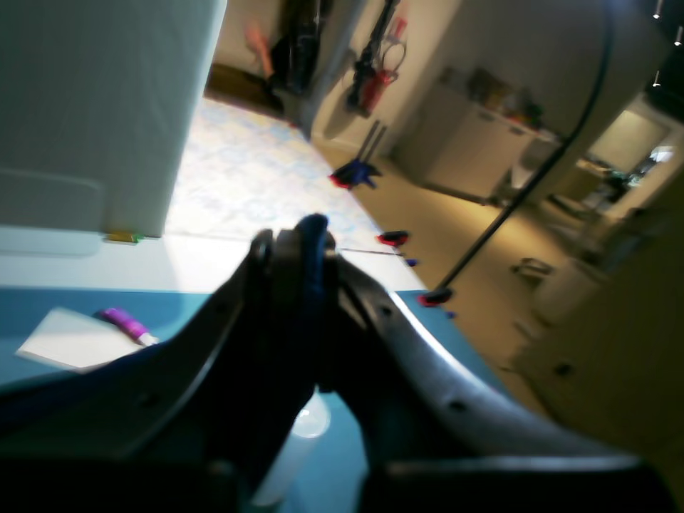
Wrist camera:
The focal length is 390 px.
Operator: camera to the spot at (520, 282) distance pls
I need it in meters. A rough figure will do.
Robot: 2.9m
Operator: In this picture, how far from the camera is the spot at (561, 355)? I need it in meters. A rough figure will do.
Robot: 2.0m
Operator: Identify whichever of the spot at (548, 280) and the spot at (234, 159) lies farther from the camera.
Robot: the spot at (548, 280)
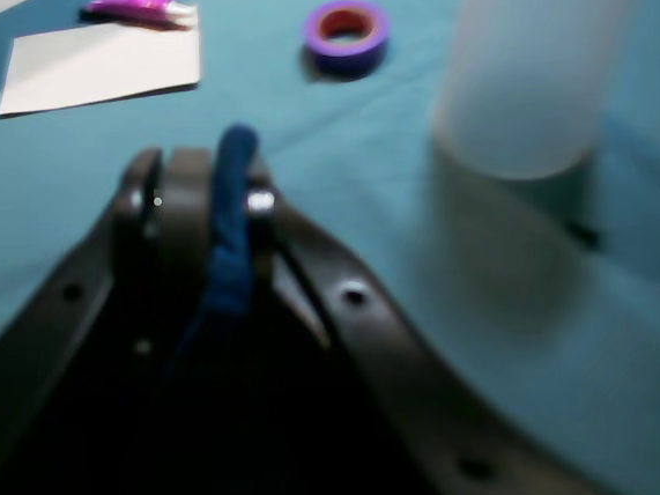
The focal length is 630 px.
Operator: camera to the spot at (430, 23) distance pls
I need it in meters. A rough figure will do.
Robot: 0.4m
Operator: In this picture, how far from the camera is the spot at (364, 124)? I need it in meters. A rough figure will do.
Robot: 0.4m
Operator: Identify whichever of the spot at (590, 218) and the spot at (182, 230) lies farther from the camera.
Robot: the spot at (590, 218)
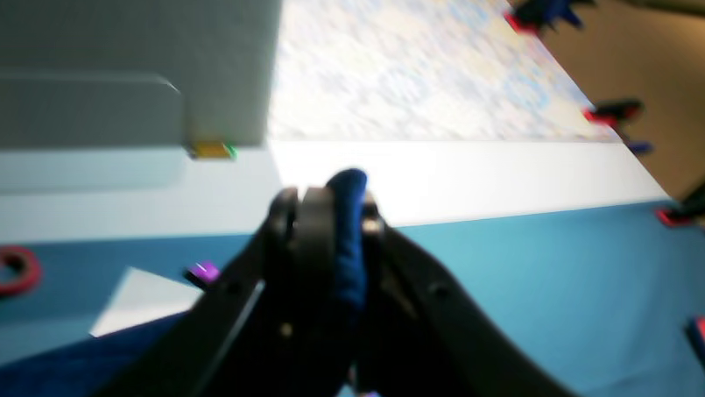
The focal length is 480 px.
Operator: camera to the spot at (166, 160) distance pls
I need it in meters. A rough figure will do.
Robot: 0.5m
Operator: In this picture, how far from the camera is the spot at (56, 165)? I need it in meters. A rough figure will do.
Robot: 0.5m
Operator: Identify whichever of the spot at (366, 9) and the spot at (602, 72) lies farther from the camera.
Robot: the spot at (602, 72)
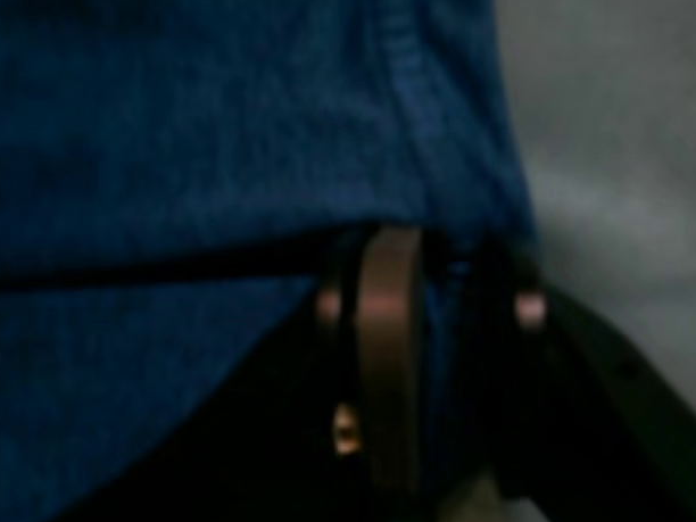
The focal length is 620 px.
Operator: camera to the spot at (102, 402) distance pls
I need it in meters. A rough figure will do.
Robot: 0.1m
Operator: In this picture, how far from the camera is the spot at (49, 44)? I need it in meters. A rough figure will do.
Robot: 0.1m
